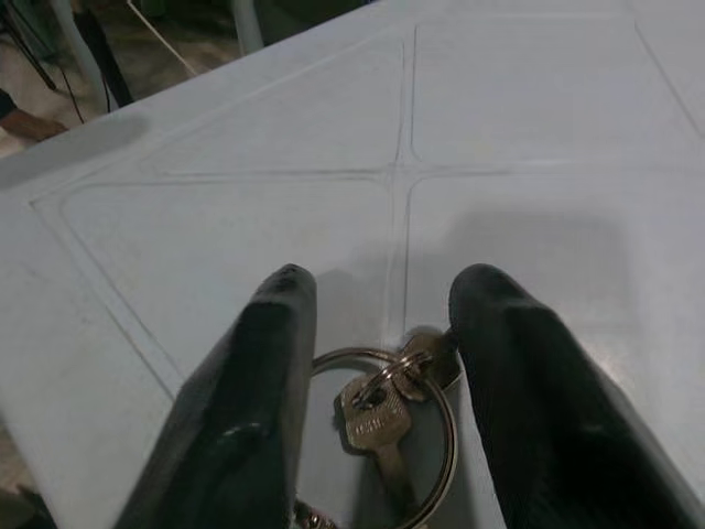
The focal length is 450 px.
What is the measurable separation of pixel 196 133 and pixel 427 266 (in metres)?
0.101

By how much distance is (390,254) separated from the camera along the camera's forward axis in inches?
5.06

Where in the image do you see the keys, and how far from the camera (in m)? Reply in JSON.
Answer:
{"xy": [381, 423], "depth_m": 0.102}

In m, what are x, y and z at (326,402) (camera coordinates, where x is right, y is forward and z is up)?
(-0.005, 0.102, -0.033)

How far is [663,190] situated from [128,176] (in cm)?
18.0

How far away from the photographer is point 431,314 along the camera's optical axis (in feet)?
0.380

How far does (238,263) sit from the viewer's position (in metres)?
0.129

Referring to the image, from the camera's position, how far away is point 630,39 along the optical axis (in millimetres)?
208

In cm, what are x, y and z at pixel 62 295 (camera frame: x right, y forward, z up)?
(-7.9, 12.2, -1.1)

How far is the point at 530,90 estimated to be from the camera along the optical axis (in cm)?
18.1

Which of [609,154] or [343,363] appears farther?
[609,154]

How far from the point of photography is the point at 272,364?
0.065 m

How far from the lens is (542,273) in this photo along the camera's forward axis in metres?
0.124

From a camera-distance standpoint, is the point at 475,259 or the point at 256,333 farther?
the point at 475,259

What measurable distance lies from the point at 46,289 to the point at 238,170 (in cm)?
6.7

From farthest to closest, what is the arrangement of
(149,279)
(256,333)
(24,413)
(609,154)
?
(609,154) > (149,279) > (24,413) > (256,333)

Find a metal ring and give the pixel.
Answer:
[441,441]

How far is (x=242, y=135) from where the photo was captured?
0.163 metres

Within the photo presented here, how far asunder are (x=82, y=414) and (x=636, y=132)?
19.7 cm
